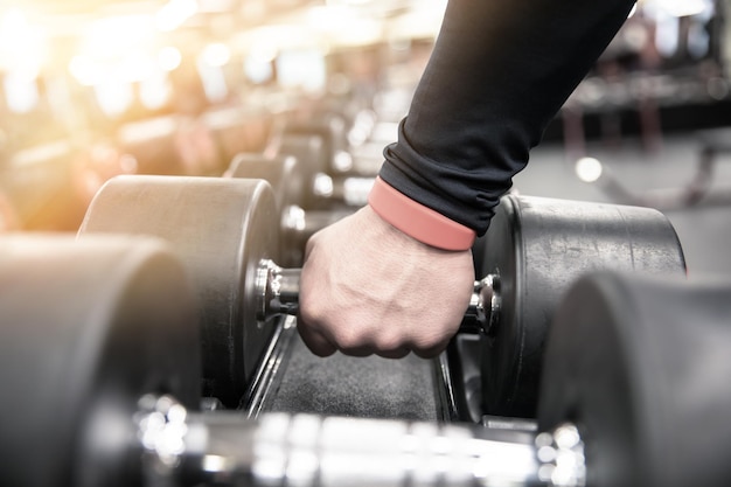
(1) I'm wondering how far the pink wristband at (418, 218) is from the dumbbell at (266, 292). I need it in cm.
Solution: My estimate is 10.3 centimetres.
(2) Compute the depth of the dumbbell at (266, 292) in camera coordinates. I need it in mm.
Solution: I'd say 589 millimetres.
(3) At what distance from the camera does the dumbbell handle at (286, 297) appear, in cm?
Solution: It's about 60.0 centimetres away.
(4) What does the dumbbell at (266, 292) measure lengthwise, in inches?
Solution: Maybe 13.4 inches.
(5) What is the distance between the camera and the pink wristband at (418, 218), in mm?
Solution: About 559 millimetres.
